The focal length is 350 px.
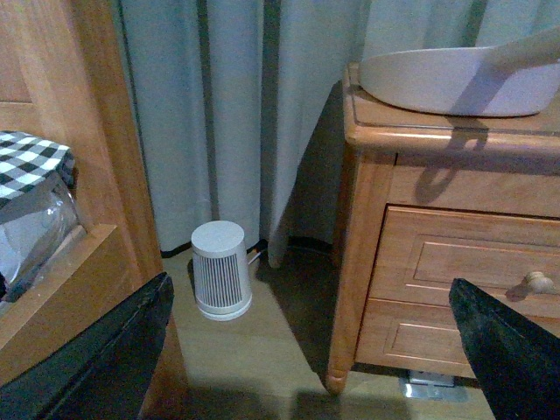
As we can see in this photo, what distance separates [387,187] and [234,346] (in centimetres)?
49.6

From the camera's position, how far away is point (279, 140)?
0.72m

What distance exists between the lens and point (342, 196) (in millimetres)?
799

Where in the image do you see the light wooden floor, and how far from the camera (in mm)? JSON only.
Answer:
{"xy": [281, 351], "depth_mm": 709}

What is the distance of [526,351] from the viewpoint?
0.241 ft

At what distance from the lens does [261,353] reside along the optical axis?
0.71 m

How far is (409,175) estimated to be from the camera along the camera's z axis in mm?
376

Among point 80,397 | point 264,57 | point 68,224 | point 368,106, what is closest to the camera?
point 80,397

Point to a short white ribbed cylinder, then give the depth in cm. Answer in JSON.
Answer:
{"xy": [221, 266], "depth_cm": 72.5}

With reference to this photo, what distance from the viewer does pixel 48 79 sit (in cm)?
30.0

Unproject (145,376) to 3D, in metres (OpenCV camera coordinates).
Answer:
(-0.033, 0.040, 0.086)

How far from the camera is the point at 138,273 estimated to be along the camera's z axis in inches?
16.39

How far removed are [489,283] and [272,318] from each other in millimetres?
474

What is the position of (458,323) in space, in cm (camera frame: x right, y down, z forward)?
(5.1, 3.1, 9.8)

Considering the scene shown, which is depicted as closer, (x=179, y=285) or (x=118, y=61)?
(x=118, y=61)

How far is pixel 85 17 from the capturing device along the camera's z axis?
0.29m

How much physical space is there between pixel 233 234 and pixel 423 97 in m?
0.48

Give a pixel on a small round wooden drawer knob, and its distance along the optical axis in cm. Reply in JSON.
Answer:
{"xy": [539, 283], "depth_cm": 40.4}

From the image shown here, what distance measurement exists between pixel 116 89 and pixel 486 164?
0.39 metres
